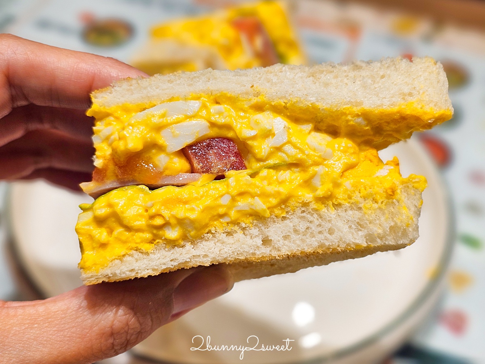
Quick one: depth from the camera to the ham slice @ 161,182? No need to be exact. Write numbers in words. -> sixteen centimetres
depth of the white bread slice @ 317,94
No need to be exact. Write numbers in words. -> sixteen centimetres
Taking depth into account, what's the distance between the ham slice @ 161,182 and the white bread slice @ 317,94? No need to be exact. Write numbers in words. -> six centimetres
